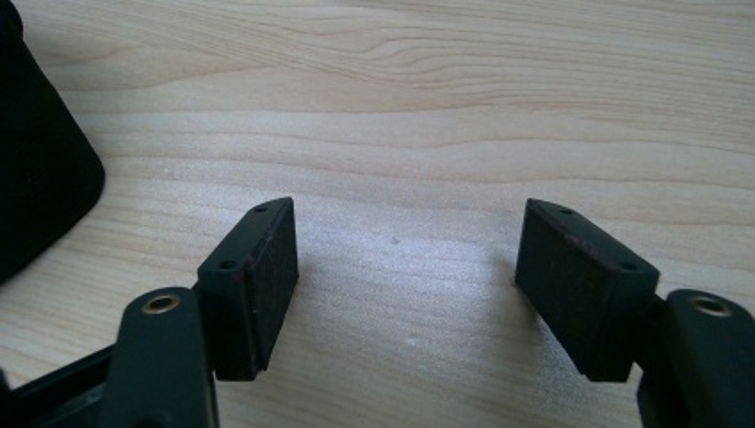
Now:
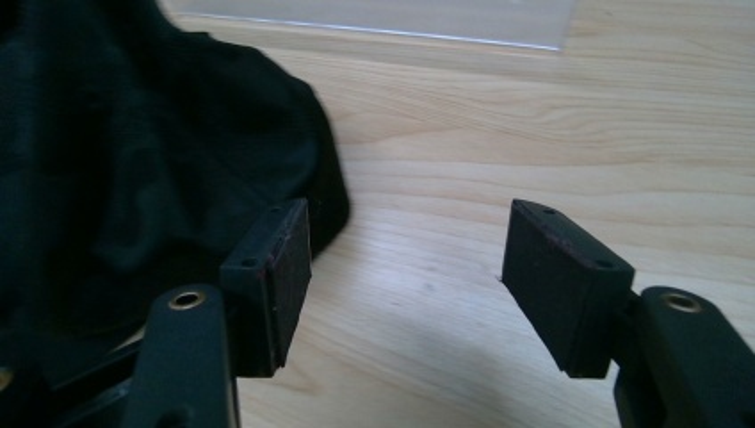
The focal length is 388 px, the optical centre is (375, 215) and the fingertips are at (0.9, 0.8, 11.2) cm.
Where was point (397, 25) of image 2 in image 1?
out of view
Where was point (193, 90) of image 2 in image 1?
out of view
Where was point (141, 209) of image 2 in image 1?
out of view
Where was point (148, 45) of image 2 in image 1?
out of view
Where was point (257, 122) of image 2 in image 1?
out of view
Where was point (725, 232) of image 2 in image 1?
[563, 187]
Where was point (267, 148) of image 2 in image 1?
out of view
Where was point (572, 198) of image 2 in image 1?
[397, 153]
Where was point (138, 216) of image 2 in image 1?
out of view
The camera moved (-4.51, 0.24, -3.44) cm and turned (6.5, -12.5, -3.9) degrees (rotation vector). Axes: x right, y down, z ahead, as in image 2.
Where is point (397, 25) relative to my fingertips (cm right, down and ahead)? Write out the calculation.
Match in image 1: out of view, so can't triangulate
Depth by eye ≈ 23.9 cm
Right of the camera = (x - centre x) · depth / focal length = (397 - 375) · 23.9 / 388 = 1.4 cm
Down from the camera = (y - centre y) · depth / focal length = (25 - 215) · 23.9 / 388 = -11.7 cm
Offset = (right, down, depth) - fingertips = (1.4, -11.7, 23.9) - (0.9, 0.8, 11.2) = (0.5, -12.5, 12.7) cm
Between the fingers? no
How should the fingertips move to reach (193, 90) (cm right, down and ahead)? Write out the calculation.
Match in image 1: out of view, so can't triangulate
Depth by eye ≈ 12.8 cm
Right of the camera = (x - centre x) · depth / focal length = (193 - 375) · 12.8 / 388 = -6.0 cm
Down from the camera = (y - centre y) · depth / focal length = (90 - 215) · 12.8 / 388 = -4.1 cm
Offset = (right, down, depth) - fingertips = (-6.0, -4.1, 12.8) - (0.9, 0.8, 11.2) = (-6.9, -4.9, 1.6) cm
Between the fingers? no
